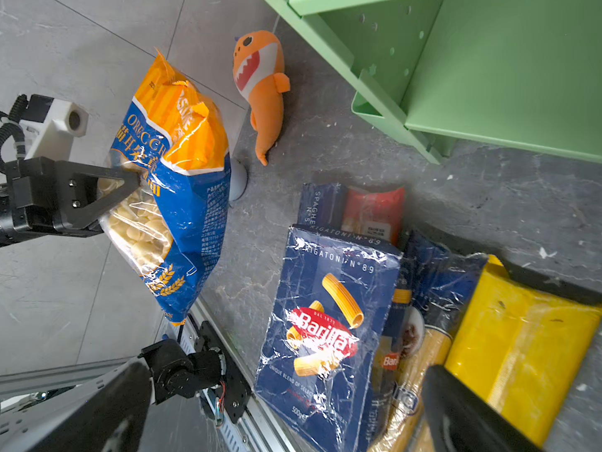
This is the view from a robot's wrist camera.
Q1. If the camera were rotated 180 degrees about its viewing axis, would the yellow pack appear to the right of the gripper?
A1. no

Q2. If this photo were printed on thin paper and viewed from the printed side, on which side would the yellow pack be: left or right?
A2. right

